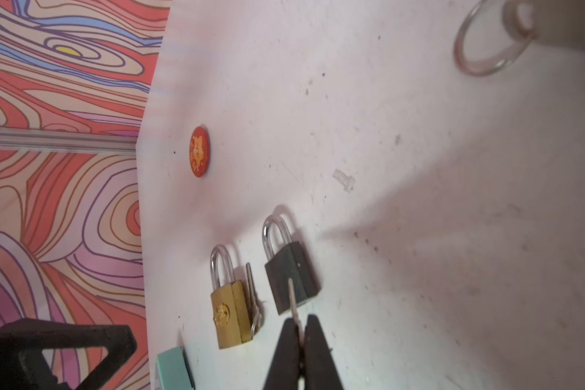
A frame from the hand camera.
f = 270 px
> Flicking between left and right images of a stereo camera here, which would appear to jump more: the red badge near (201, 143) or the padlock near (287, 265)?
The padlock
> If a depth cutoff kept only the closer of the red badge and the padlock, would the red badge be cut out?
Yes
